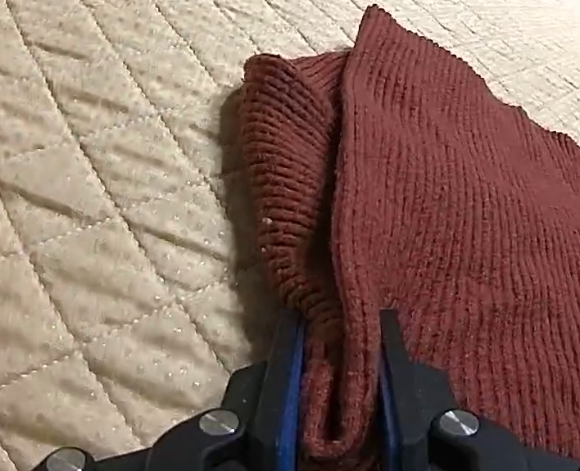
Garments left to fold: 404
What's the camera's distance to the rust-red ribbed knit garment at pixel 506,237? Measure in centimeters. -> 17.0 centimetres.
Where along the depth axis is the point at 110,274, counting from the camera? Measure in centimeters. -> 12.9 centimetres.
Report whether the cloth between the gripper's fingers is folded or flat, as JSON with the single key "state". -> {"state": "folded"}
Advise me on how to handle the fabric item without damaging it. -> Grip it gently and lift it slowly so the ribbed knit doesn't stretch or snag.
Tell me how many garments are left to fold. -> There are 404 garments left to fold.
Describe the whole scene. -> A dark red ribbed knit cloth lies on a beige quilted surface with diamond-pattern stitching. Two black gripper fingers reach in from the bottom of the view, with part of the cloth between them.
